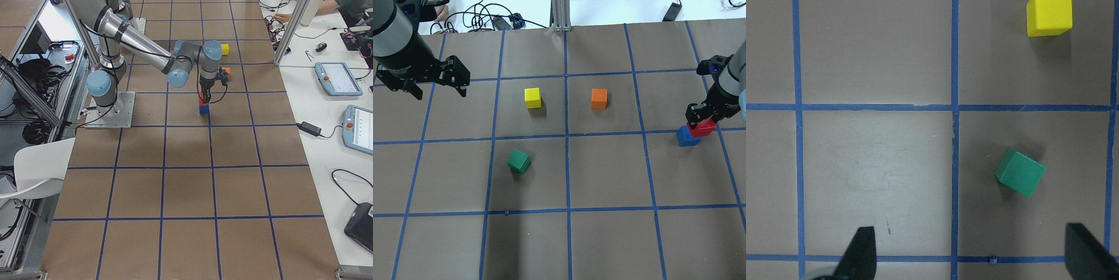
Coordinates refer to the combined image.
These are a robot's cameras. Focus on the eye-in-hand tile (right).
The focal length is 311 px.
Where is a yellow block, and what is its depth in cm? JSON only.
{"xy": [1049, 13], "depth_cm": 41.8}
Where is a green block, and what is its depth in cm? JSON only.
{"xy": [1020, 171], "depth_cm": 42.9}
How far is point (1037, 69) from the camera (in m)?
0.471
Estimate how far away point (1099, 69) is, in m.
0.472
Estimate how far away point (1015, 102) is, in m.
0.474
